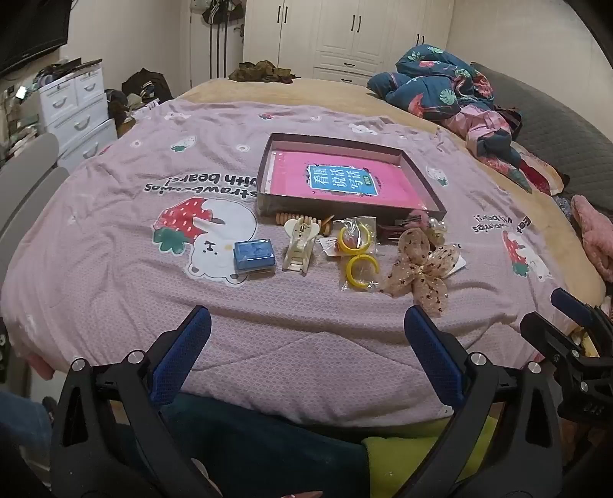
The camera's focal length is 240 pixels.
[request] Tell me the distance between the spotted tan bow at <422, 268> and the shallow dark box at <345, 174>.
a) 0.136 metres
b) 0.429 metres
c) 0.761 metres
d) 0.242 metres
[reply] d) 0.242 metres
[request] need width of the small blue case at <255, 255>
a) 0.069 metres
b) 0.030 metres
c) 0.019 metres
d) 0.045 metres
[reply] d) 0.045 metres
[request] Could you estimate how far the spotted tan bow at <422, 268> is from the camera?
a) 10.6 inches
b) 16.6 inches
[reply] a) 10.6 inches
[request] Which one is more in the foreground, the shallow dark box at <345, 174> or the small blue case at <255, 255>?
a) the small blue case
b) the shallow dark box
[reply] a) the small blue case
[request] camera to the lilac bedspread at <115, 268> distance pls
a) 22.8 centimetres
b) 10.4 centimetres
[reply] a) 22.8 centimetres
